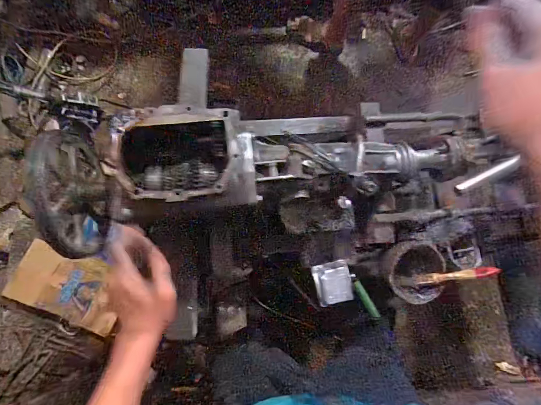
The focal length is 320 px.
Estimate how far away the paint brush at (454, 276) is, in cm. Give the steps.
Edges: (398, 282), (500, 270)
Actual size parallel to the image plane ≈ 20.2 cm
Apparent size = √((500 − 398)² + (282 − 270)²) = 103 px
Depth = focal length × actual size ÷ apparent size = 320 × 20.2 ÷ 103 = 62.8 cm
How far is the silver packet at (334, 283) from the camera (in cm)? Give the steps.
Edges: (327, 262), (338, 303)
Actual size parallel to the image plane ≈ 8.8 cm
Apparent size = √((338 − 327)² + (303 − 262)²) = 42 px
Depth = focal length × actual size ÷ apparent size = 320 × 8.8 ÷ 42 = 67.0 cm
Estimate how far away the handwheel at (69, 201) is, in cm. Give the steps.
Edges: (55, 129), (77, 259)
Actual size parallel to the image plane ≈ 22.9 cm
Apparent size = √((77 − 55)² + (259 − 129)²) = 132 px
Depth = focal length × actual size ÷ apparent size = 320 × 22.9 ÷ 132 = 55.5 cm
